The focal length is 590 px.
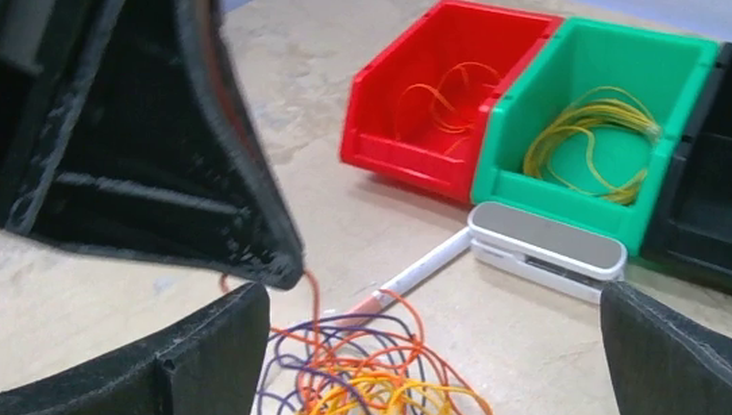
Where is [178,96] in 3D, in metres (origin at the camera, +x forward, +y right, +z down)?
(0.157, -0.047, -0.028)

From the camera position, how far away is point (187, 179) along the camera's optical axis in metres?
0.17

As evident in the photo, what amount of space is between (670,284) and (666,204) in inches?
2.33

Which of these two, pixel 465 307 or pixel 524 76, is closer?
pixel 465 307

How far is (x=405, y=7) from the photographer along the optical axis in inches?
27.96

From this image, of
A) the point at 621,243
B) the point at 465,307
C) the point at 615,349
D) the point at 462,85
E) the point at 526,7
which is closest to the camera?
the point at 615,349

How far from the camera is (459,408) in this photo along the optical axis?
0.34m

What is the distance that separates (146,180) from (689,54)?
0.41 meters

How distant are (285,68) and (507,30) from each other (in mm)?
258

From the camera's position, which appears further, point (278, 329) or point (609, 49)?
point (609, 49)

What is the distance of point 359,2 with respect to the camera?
74.3cm

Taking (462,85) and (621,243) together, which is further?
(462,85)

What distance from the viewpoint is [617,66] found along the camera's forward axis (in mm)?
462

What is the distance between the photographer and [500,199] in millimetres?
399

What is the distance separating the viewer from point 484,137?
405 millimetres

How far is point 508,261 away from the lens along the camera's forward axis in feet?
1.27

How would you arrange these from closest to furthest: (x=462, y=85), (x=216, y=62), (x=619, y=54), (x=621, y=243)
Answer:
1. (x=216, y=62)
2. (x=621, y=243)
3. (x=619, y=54)
4. (x=462, y=85)

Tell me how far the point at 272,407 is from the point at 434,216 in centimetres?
18.2

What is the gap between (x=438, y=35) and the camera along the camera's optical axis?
0.53m

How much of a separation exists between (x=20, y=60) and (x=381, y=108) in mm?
372

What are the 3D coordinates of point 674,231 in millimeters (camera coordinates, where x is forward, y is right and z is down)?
(338, 189, 14)

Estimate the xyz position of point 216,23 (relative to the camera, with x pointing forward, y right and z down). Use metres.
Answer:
(0.153, -0.036, -0.045)

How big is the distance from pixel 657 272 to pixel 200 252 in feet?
1.01
